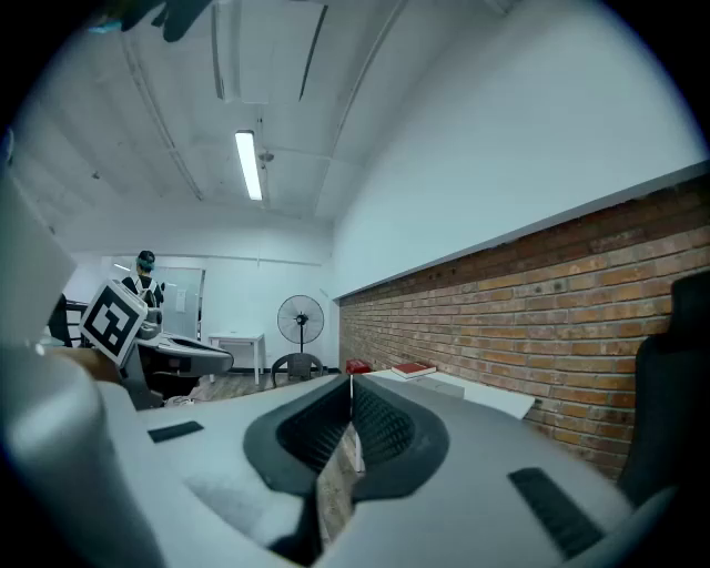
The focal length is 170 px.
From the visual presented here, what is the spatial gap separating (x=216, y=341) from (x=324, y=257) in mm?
2391

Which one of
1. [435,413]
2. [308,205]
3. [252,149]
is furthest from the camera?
[308,205]

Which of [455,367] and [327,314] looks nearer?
[455,367]

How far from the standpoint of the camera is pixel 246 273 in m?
2.731

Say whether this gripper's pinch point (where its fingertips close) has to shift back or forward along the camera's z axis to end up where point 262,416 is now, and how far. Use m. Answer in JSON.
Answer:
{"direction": "back", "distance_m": 0.051}

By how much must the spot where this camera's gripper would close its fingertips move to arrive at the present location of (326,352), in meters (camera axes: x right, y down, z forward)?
(-0.510, 1.142, 2.794)

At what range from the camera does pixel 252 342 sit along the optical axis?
242.5 cm

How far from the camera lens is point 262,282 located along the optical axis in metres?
2.800

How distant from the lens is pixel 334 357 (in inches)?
114.14

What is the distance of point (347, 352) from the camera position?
96.45 inches

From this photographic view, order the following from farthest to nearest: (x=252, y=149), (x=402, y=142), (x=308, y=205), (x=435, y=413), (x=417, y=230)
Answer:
(x=308, y=205) → (x=252, y=149) → (x=402, y=142) → (x=417, y=230) → (x=435, y=413)

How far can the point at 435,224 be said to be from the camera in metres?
0.864

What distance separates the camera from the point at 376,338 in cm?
169.1

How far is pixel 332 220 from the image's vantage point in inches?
133.73

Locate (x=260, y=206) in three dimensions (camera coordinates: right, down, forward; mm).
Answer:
(-1931, -1617, 2952)

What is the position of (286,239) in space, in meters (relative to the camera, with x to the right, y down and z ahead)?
(-1.329, -0.920, 3.056)

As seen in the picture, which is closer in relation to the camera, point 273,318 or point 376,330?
point 376,330

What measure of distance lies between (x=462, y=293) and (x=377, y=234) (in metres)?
0.948

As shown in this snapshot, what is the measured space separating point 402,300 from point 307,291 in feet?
6.921

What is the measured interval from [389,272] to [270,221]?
9.373ft

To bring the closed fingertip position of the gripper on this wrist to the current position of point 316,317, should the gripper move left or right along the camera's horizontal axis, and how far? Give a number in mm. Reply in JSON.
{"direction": "left", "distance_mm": 606}

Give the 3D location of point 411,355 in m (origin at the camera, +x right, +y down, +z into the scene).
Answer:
(0.419, 0.521, 1.175)

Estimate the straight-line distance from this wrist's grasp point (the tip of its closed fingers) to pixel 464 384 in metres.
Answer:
0.922

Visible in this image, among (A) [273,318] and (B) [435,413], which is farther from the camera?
(A) [273,318]

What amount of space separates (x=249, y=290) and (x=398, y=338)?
8.739ft

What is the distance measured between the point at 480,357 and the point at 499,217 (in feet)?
2.130

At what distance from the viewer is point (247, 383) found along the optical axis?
2102 mm
